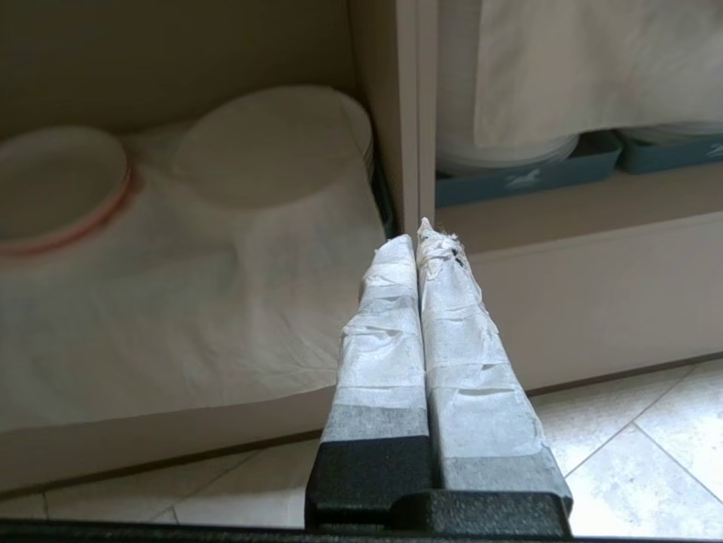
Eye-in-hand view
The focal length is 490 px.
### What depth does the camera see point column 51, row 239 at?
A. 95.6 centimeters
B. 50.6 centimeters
B.

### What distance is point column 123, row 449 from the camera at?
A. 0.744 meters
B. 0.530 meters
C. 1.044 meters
A.

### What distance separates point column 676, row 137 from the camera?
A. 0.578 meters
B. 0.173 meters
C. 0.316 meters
A.

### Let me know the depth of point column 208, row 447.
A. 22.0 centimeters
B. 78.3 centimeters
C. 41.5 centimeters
B.

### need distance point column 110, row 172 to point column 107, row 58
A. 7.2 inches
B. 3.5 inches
A.

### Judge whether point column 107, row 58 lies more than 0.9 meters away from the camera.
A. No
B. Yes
A.

